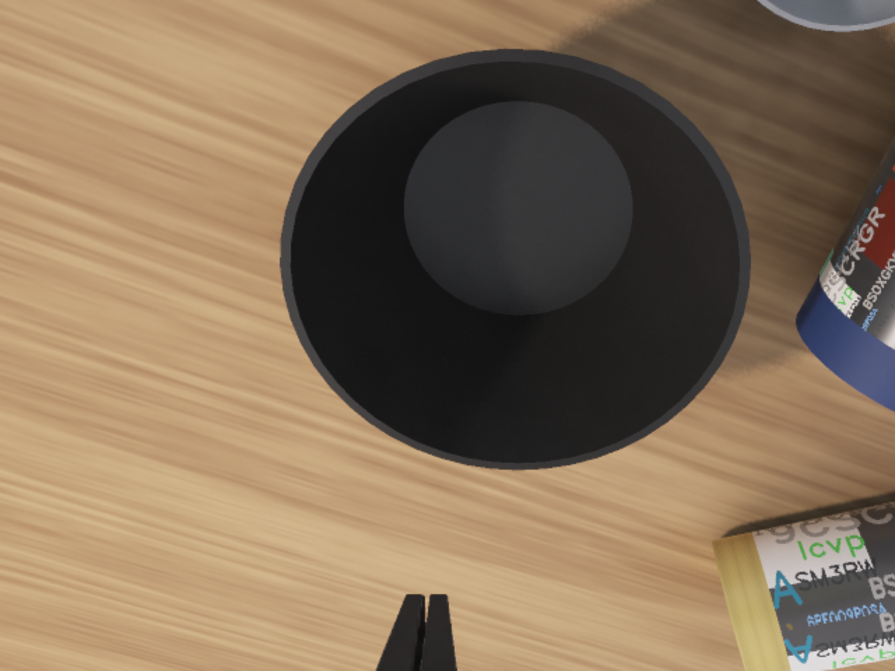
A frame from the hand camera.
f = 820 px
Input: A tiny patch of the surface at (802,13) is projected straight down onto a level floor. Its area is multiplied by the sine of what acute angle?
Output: Approx. 12°.
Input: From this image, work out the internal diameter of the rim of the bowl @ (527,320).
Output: Approx. 4.5 inches.
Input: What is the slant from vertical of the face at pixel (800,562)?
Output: Approx. 15°.
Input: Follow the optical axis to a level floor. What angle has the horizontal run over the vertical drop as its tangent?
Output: Approx. 32°.
